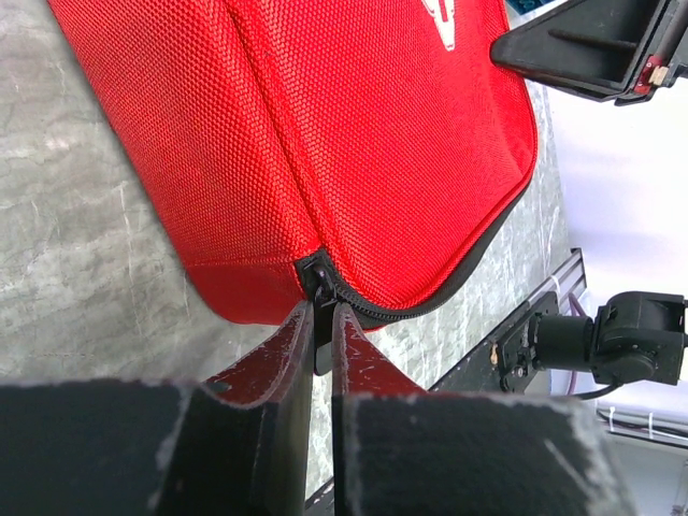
1. Estimate how far from the lens the spot at pixel (443, 296) is. Give it in centimeters. Digits only.
18.2
2. How far into the scene is the spot at pixel (648, 134), counting from the camera (centimeters)? Digits only.
60.2
3. Estimate how far from the lens the spot at pixel (133, 357) is. Give it in centimeters. Digits only.
17.7
4. What's the depth to the spot at pixel (672, 221) (centimeters)? Digits only.
61.8
5. Please tell me the depth of the spot at pixel (446, 432) as seen from the camera. Give it in centimeters. Digits only.
3.2
6. How far into the scene is the spot at pixel (620, 264), counting from the camera (centimeters)? Digits only.
68.6
7. How far would I have to move to get from the spot at pixel (446, 432) to the spot at pixel (620, 264) in a straight line (centimeters)? Digits only.
79.4
